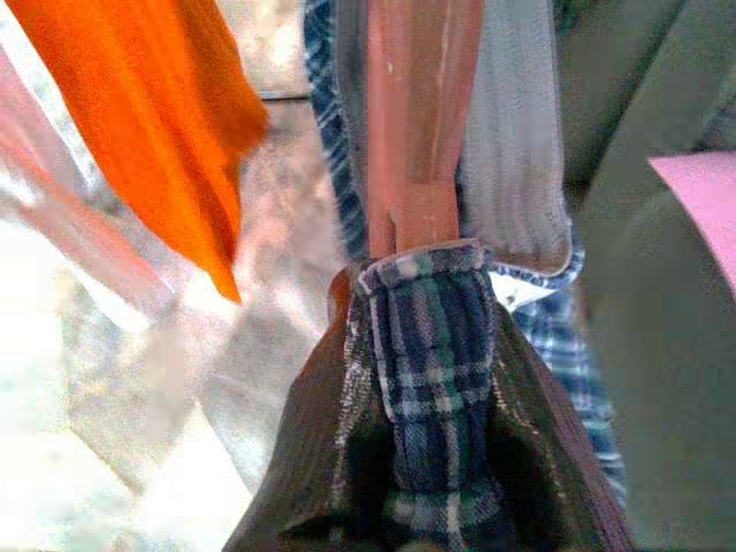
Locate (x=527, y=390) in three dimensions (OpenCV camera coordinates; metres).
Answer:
(0.022, 0.016, 0.064)

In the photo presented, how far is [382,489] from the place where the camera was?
0.203ft

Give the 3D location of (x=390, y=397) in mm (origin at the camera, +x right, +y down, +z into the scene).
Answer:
(3, 17, 61)

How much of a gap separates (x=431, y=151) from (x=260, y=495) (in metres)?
0.052

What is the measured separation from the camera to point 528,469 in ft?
0.193

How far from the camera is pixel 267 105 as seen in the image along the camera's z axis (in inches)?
40.28

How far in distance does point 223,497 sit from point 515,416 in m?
0.725

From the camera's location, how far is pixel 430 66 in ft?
0.206

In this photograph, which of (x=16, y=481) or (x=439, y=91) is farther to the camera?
(x=16, y=481)

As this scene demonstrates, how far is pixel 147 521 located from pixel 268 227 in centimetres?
50.9

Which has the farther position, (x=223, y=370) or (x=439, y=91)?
(x=223, y=370)

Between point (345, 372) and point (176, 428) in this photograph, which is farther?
point (176, 428)

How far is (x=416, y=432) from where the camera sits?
0.060 m

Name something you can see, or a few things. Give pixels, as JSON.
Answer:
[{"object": "salmon-pink hanger", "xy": [419, 128]}]

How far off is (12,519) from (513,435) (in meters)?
0.896

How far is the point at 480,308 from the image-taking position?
0.064 m

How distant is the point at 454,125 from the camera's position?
0.216ft

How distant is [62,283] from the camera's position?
86.3 centimetres
